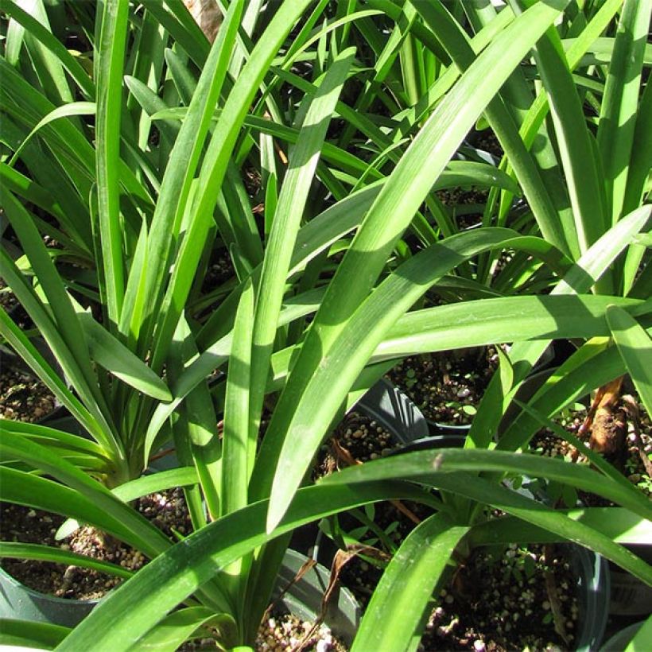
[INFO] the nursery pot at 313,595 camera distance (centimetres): 70.8
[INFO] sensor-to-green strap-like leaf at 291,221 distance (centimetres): 65.1
